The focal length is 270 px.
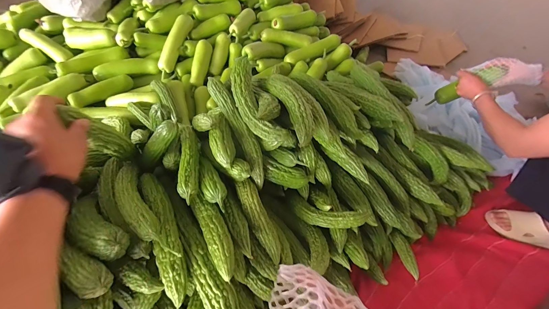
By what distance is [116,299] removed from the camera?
18.80 inches

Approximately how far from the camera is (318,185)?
2.312 feet

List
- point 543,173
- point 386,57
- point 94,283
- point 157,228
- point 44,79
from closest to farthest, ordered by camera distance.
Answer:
point 94,283, point 157,228, point 543,173, point 44,79, point 386,57

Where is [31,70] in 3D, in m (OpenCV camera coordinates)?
(-0.925, -0.321, 1.006)

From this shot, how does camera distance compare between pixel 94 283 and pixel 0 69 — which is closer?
pixel 94 283

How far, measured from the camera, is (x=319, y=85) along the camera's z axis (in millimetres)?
724

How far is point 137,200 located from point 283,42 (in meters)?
0.904

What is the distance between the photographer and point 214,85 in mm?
628

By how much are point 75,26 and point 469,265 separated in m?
1.619

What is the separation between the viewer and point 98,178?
22.49 inches

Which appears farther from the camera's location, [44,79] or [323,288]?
[44,79]

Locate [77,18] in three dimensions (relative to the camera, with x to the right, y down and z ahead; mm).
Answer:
(-806, -559, 1083)

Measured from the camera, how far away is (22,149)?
26.2cm

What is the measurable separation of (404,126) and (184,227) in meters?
0.584

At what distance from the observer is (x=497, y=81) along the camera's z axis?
79.6 cm

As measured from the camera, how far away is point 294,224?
2.176 ft

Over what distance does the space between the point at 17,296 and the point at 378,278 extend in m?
0.667

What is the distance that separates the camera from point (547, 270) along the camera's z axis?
693mm

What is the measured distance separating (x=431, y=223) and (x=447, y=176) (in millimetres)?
139

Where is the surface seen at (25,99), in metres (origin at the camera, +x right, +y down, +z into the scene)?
(-0.852, -0.187, 0.902)

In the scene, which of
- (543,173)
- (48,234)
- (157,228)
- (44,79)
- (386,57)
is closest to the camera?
(48,234)

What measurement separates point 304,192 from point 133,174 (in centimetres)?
39.3

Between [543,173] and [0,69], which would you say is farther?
[0,69]
